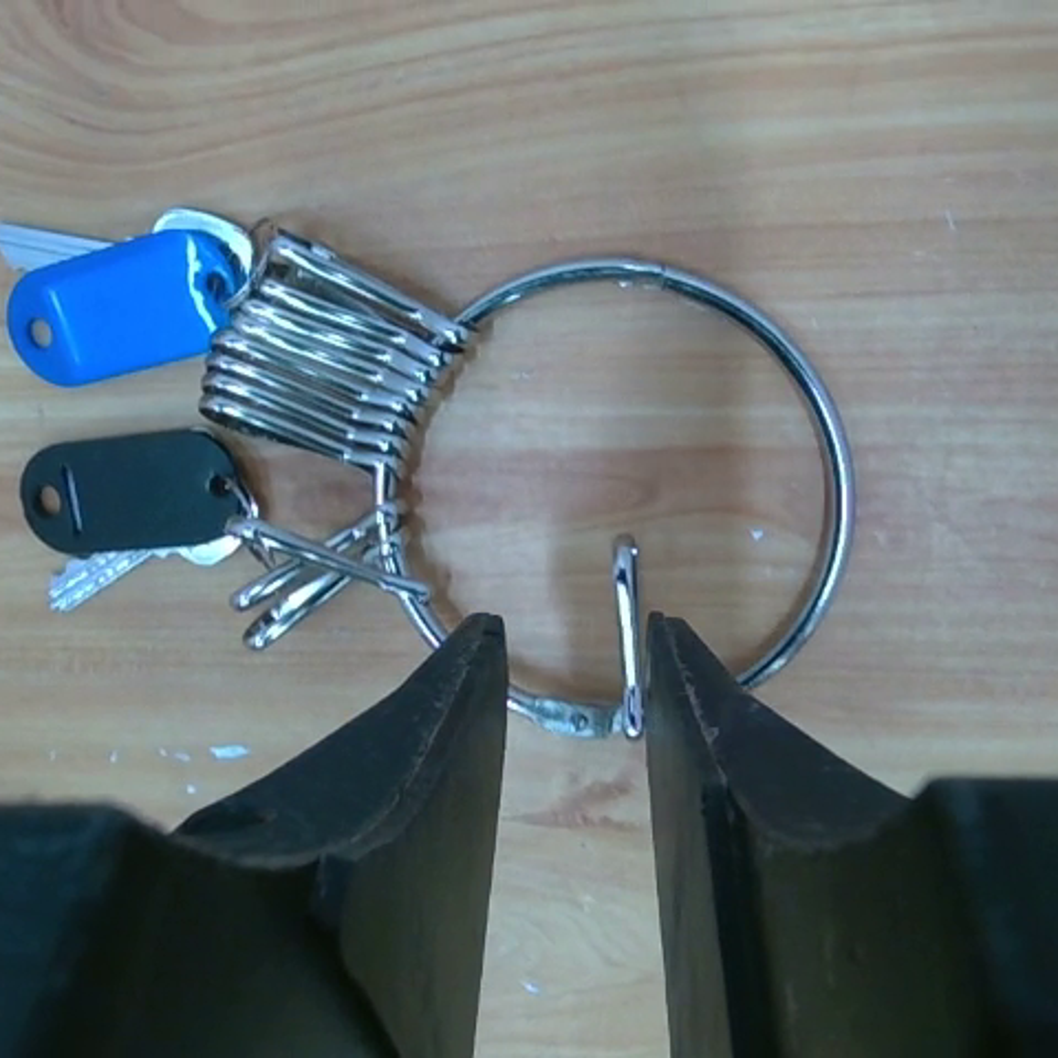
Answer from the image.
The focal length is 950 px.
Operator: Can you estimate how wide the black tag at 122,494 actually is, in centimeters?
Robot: roughly 2.1 cm
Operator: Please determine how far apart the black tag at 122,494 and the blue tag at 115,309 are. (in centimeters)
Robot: roughly 3.5 cm
